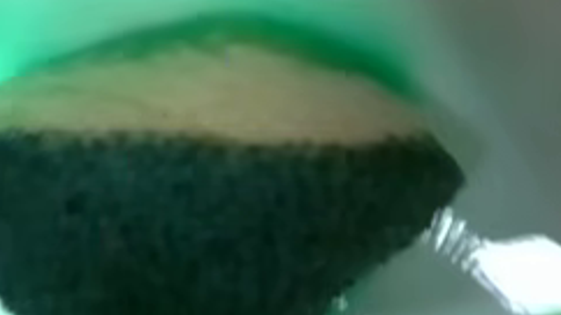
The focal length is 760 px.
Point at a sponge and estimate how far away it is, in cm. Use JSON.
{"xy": [209, 158], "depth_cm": 6.5}
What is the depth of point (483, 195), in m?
0.094
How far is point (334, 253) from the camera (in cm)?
6.9
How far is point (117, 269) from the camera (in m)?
0.066
